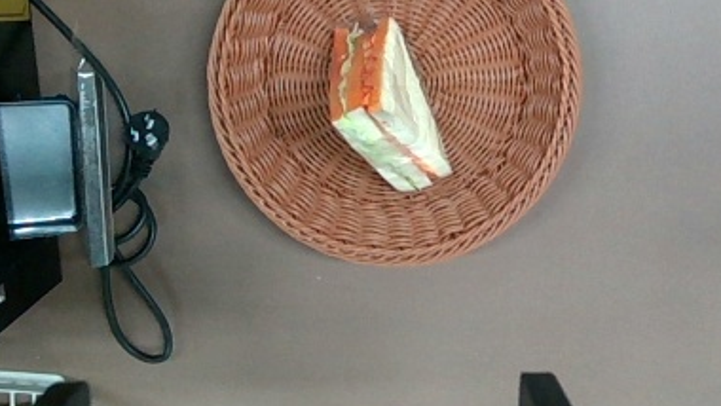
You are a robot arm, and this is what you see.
Q1. So how far away from us is the round wicker basket at (272,63) in this picture? (in cm) No need to be exact. Just the number. Not visible? Then just say 'missing'.
A1. 61

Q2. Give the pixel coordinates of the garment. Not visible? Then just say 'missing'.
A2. missing

Q3. Can the camera see the sandwich right now? Reply YES or NO.
A3. YES

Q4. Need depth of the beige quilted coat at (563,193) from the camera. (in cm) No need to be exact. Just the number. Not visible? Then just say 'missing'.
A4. missing

